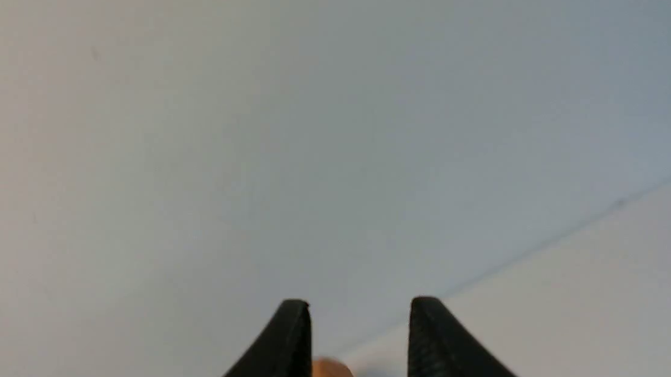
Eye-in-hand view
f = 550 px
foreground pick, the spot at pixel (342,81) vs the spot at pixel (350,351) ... The spot at pixel (342,81)
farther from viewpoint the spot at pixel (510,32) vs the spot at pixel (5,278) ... The spot at pixel (5,278)
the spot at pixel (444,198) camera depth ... 0.56 metres
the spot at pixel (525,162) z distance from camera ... 0.55 metres
